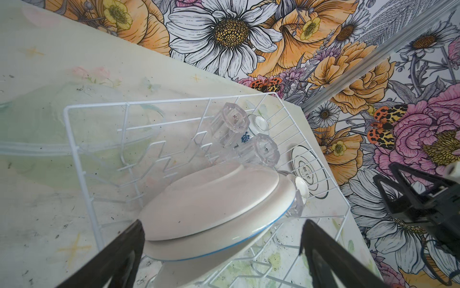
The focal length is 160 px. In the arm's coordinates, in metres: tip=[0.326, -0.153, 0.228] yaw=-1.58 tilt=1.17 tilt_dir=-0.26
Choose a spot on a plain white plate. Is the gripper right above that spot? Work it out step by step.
Plain white plate: at (206, 242)
Where the gripper would land: (187, 242)
Error right in the picture ≈ 0.013 m
Error up in the picture ≈ 0.000 m
Picture right, in the arm's axes = (cos(yaw), sin(yaw)) = (cos(-1.58), sin(-1.58)) = (-0.009, -1.000)
Picture up, in the arm's axes = (-sin(yaw), cos(yaw)) = (1.000, -0.009)
Move = error right × picture right + error up × picture up = 0.013 × (-0.009, -1.000) + 0.000 × (1.000, -0.009) = (0.000, -0.013) m
Goal = tip + move = (0.326, -0.153) + (0.000, -0.013) = (0.326, -0.166) m
Length of the move = √(0.000² + (-0.013)²) = 0.013 m
Lined up (within 0.02 m)? 0.013 < 0.02, so yes
